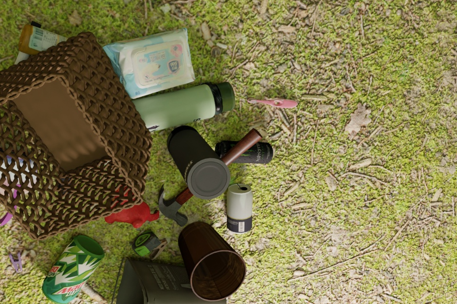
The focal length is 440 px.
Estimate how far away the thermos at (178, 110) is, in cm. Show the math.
Edges: (140, 116), (234, 95)
True span parallel to the image plane ≈ 20.9 cm
Apparent span = sqrt((234 - 140)^2 + (116 - 95)^2) = 96 px
Depth = focal length * true span / apparent span = 440 * 20.9 / 96 = 95.8 cm
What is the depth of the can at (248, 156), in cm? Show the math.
Edges: (214, 151), (273, 153)
True span parallel to the image plane ≈ 14.0 cm
Apparent span = sqrt((273 - 214)^2 + (153 - 151)^2) = 59 px
Depth = focal length * true span / apparent span = 440 * 14.0 / 59 = 104.4 cm
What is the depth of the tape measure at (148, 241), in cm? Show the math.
Edges: (135, 252), (155, 234)
True span parallel to the image plane ≈ 6.4 cm
Apparent span = sqrt((155 - 135)^2 + (252 - 234)^2) = 27 px
Depth = focal length * true span / apparent span = 440 * 6.4 / 27 = 104.3 cm
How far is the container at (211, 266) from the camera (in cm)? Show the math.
Edges: (200, 221), (224, 299)
True span parallel to the image plane ≈ 19.4 cm
Apparent span = sqrt((224 - 200)^2 + (299 - 221)^2) = 82 px
Depth = focal length * true span / apparent span = 440 * 19.4 / 82 = 104.1 cm
